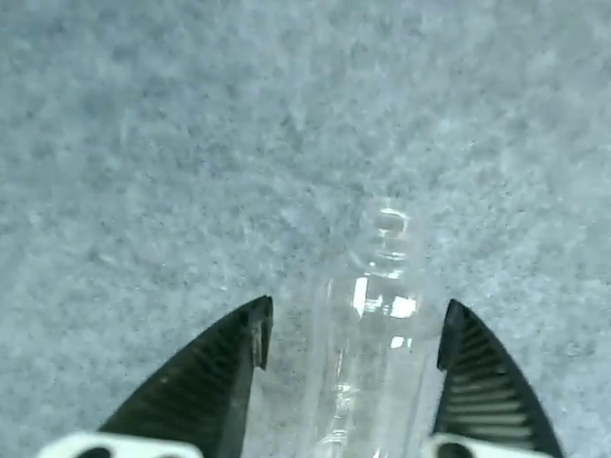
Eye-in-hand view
Query: How far does the surface at (333,157) lie from the point of view of this shot? Use a full sentence.
Result: Relative to the camera, the surface at (333,157) sits at a depth of 5.5 in.
Query: What's the camera depth reading for the surface at (294,268)? Use a full sentence.
Result: From the viewpoint of this photo, the surface at (294,268) is 6.0 in away.
Query: Looking at this photo, what's the depth of the surface at (268,236)? Use a full sentence.
Result: Measured from the camera, the surface at (268,236) is 5.9 in away.
Query: Depth of the surface at (412,380) from the viewer? Use a full sentence.
Result: The camera's distance to the surface at (412,380) comes out to 6.2 in.
